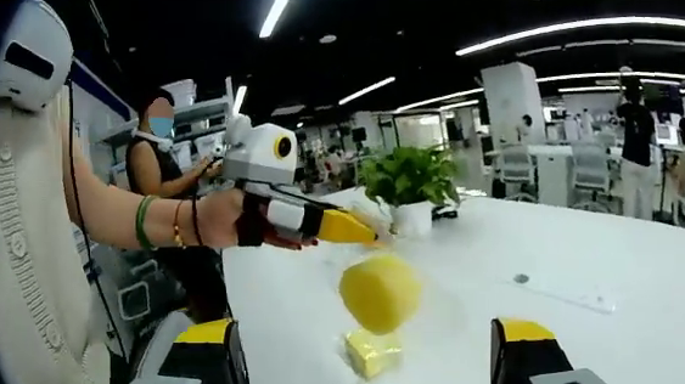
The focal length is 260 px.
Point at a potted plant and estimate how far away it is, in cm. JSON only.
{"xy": [409, 179], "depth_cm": 80.4}
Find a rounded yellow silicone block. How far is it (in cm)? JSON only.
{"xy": [380, 288], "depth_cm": 21.5}
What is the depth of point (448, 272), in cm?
62.8
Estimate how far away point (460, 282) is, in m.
0.57
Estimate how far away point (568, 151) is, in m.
2.31
